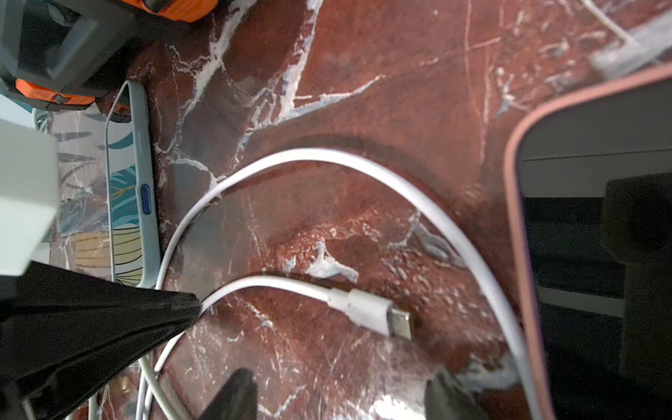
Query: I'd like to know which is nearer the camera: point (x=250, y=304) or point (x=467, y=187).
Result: Point (x=467, y=187), by the look of it.
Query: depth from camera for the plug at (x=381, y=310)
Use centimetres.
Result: The plug at (x=381, y=310) sits about 11.0 cm away.
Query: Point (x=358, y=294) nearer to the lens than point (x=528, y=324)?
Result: no
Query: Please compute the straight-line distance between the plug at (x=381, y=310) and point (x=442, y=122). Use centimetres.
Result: Best guess: 5.8 cm.
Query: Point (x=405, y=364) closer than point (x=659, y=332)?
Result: no
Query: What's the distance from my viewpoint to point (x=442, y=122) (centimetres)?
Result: 10.1 cm or so.
